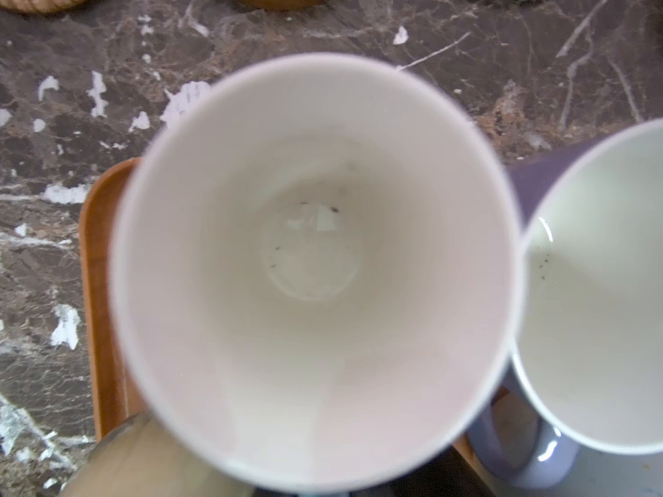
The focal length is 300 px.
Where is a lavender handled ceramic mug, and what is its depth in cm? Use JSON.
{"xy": [635, 363], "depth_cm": 10.5}
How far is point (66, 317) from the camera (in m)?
0.166
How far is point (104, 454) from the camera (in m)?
0.108
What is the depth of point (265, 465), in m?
0.063
